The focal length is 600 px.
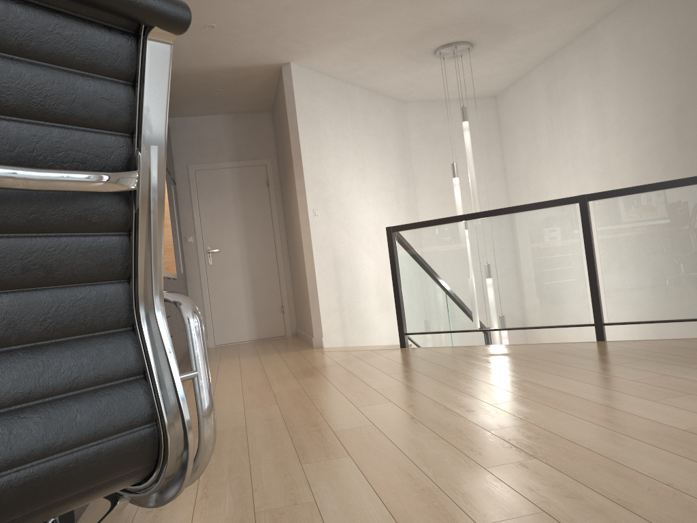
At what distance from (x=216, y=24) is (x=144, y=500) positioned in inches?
178

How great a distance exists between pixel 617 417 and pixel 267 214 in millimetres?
5413

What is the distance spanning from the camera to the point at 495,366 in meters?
3.62

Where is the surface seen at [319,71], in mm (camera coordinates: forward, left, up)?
(6046, 290, 1899)

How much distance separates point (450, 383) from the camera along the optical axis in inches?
129

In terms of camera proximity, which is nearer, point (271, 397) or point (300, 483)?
point (300, 483)

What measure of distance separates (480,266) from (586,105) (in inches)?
97.5

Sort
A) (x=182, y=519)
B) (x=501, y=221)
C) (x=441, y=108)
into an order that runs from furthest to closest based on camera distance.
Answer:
(x=441, y=108)
(x=501, y=221)
(x=182, y=519)

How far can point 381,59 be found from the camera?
5908mm

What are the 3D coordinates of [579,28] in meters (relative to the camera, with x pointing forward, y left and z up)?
(5.72, -2.19, 2.20)

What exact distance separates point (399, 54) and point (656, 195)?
2.90 metres

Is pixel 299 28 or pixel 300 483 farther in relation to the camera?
pixel 299 28

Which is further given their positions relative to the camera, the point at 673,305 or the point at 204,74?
the point at 204,74

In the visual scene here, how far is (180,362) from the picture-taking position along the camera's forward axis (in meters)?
5.66

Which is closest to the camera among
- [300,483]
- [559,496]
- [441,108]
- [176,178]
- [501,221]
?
[559,496]

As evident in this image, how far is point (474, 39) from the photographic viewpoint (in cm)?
568

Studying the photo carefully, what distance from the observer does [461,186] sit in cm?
766

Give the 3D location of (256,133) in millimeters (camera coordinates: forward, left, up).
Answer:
(7193, 1099, 1521)

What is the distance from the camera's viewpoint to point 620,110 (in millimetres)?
5449

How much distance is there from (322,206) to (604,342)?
2895mm

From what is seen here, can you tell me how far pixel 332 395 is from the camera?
10.9ft

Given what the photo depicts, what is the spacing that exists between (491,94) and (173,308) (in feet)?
16.0

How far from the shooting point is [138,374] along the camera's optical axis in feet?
2.40
